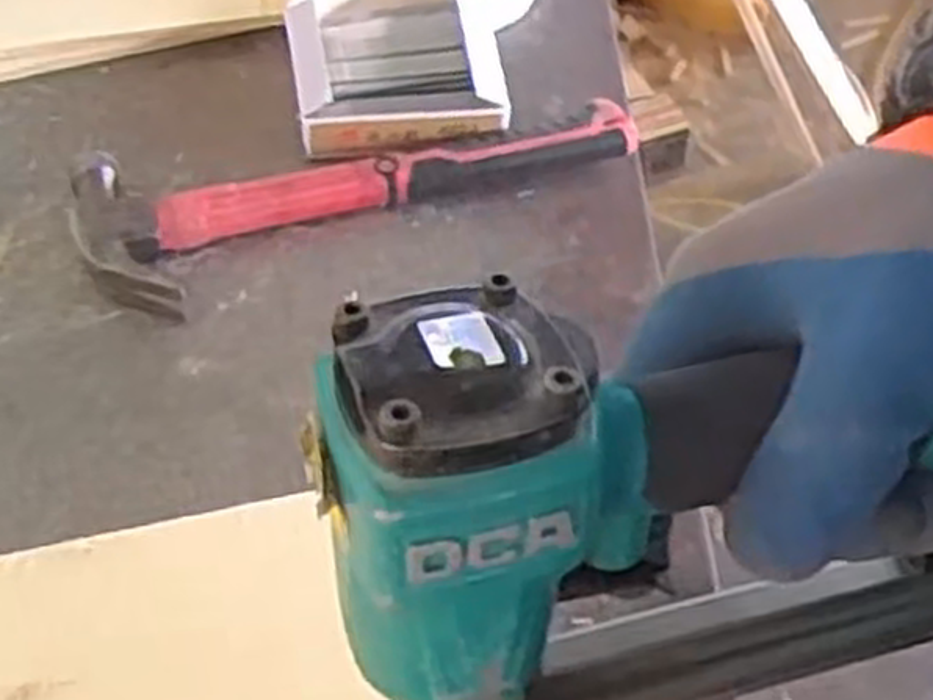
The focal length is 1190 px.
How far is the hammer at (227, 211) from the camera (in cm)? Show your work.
Edges: (69, 211), (638, 150)
Real span parallel to the image plane ≈ 33.4 cm
Span in pixels = sqrt((638 - 69)^2 + (211 - 150)^2) = 572 px
Depth = focal length * real span / span in pixels = 1190 * 33.4 / 572 = 69.5 cm
